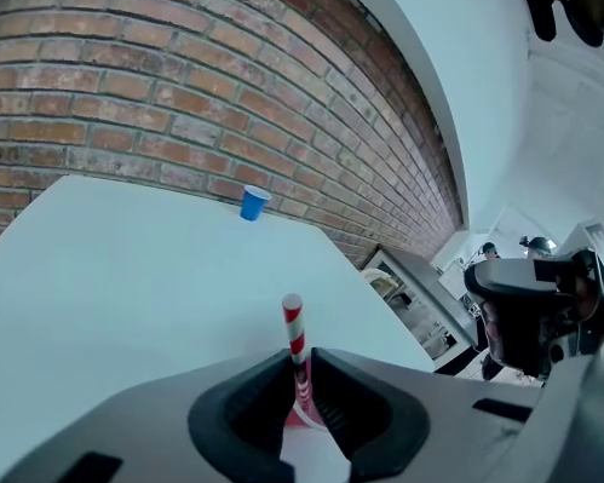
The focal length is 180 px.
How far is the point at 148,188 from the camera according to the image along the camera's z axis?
1.278ft

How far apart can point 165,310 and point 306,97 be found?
59.1 cm

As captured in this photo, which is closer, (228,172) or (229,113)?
(229,113)

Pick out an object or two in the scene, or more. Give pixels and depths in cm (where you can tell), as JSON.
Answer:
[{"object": "small blue cup", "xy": [254, 203], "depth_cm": 47.8}, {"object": "brick wall", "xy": [102, 87]}, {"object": "straw", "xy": [295, 339]}, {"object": "red cup", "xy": [300, 414]}]

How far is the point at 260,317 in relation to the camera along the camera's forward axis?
25.6cm

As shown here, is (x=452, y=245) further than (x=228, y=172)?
Yes

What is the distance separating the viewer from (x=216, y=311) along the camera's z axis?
226 mm

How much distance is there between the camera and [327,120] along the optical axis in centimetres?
52.9

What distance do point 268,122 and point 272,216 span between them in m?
0.287

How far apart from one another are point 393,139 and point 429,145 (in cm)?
32.2

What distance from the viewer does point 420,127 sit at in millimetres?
718

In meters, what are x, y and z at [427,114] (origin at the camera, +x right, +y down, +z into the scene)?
(0.582, -0.615, 0.681)

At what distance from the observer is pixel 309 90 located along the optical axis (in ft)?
1.468

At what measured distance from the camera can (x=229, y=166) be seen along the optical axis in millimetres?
481

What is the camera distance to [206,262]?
29.8cm

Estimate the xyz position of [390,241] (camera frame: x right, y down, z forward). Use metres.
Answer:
(0.652, -0.008, 1.278)

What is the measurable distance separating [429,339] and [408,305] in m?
0.680

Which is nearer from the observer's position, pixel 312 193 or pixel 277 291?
pixel 277 291
